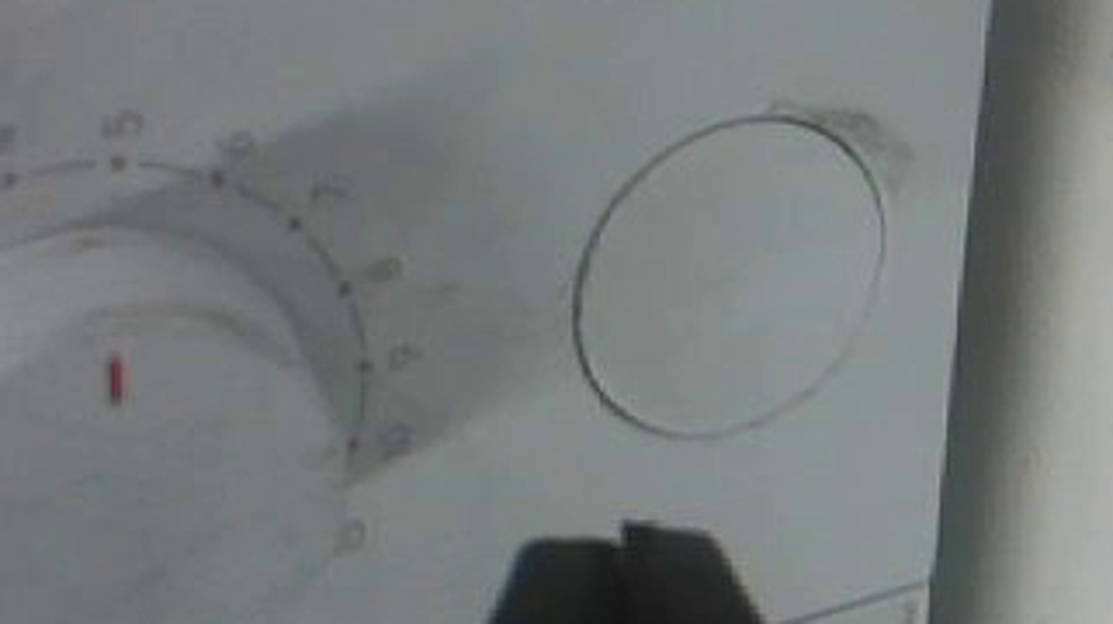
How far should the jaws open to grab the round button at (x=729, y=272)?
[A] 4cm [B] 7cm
[A] 4cm
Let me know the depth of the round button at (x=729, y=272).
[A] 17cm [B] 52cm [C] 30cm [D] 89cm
[A] 17cm
